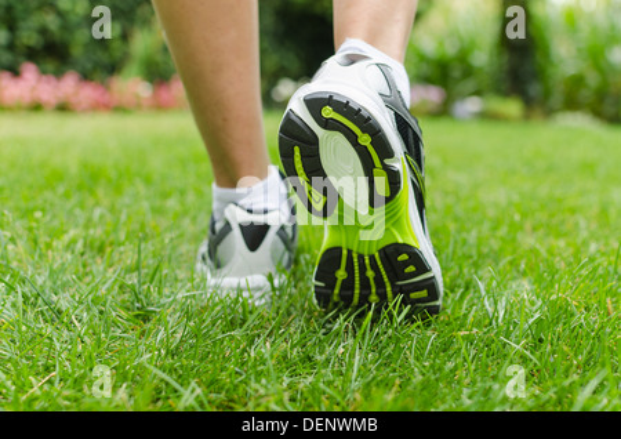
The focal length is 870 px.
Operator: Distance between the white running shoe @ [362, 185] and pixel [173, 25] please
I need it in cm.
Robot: Pixel [173, 25] lies at a distance from the white running shoe @ [362, 185] of about 21.2 cm.
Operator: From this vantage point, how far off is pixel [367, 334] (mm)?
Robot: Pixel [367, 334] is at a depth of 647 mm.
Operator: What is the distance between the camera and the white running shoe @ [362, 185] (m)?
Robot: From the viewpoint of this photo, the white running shoe @ [362, 185] is 0.648 m away.
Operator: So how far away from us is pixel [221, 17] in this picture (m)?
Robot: From where the picture was taken, pixel [221, 17] is about 0.720 m away.
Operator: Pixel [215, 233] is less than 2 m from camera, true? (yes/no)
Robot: yes
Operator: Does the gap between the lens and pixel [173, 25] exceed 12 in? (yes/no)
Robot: yes
